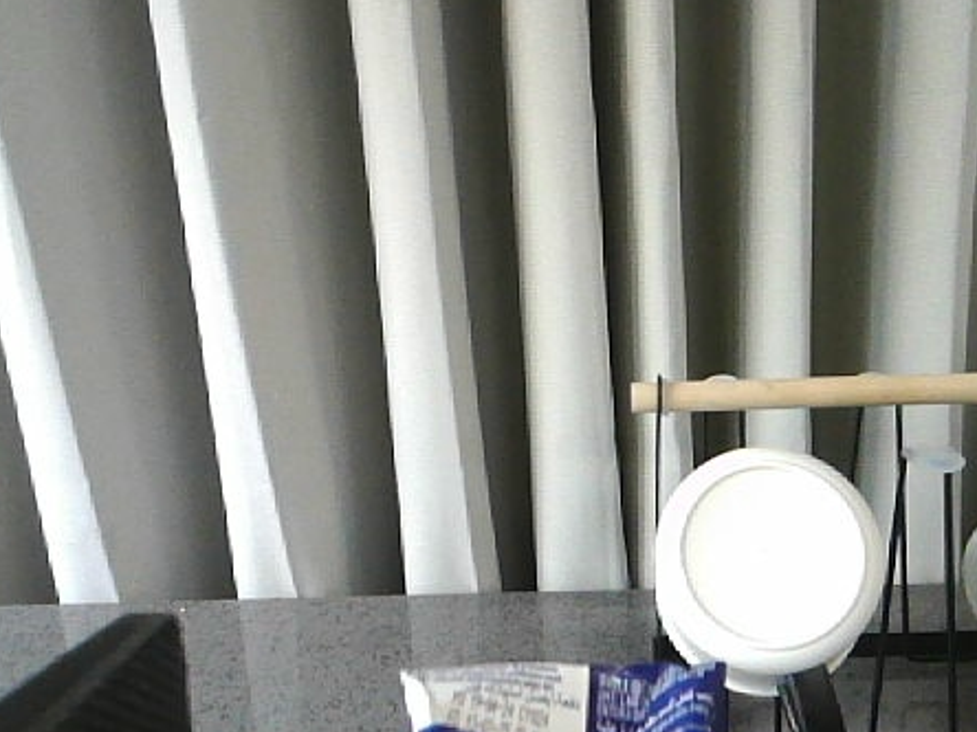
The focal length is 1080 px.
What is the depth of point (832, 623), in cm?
39.3
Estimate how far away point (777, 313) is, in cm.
59.7
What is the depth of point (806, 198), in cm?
57.5
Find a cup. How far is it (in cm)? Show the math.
Pixel: (769, 550)
Edge pixels: (656, 580), (865, 623)
Apparent size = √((865 - 656)² + (623 - 580)²) = 213 px
True size ≈ 7.7 cm
Depth = focal length × true size / apparent size = 1080 × 7.7 / 213 = 39.0 cm
